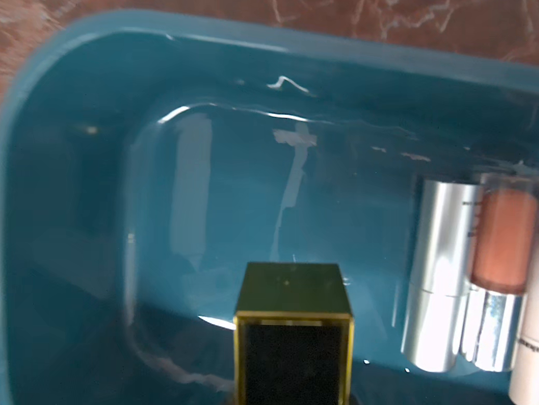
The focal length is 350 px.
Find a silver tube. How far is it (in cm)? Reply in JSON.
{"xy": [449, 204], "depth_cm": 13.7}
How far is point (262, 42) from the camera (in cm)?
9.4
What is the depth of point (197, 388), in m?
0.180
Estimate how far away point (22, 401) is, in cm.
12.9
